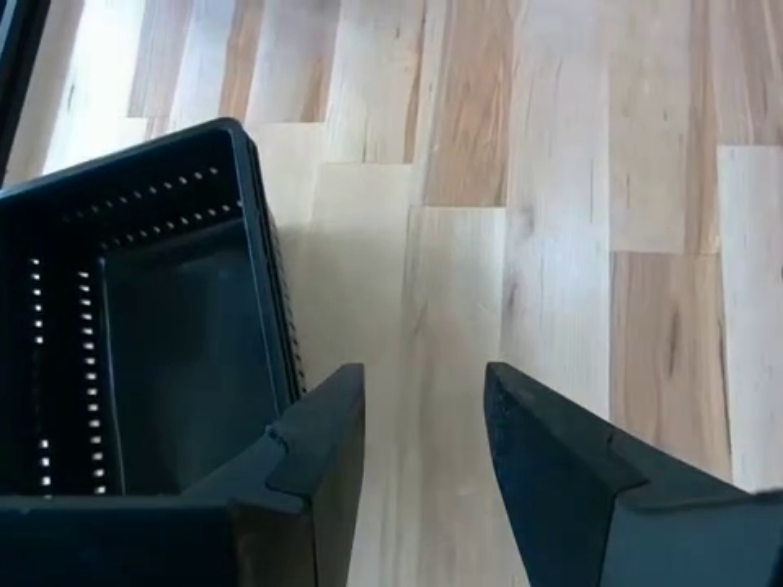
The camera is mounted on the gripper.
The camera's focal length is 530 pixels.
Question: Does the black basket near 141,375 lie closer than 40 centimetres to the tips of the claw? (Y/N)
Answer: Y

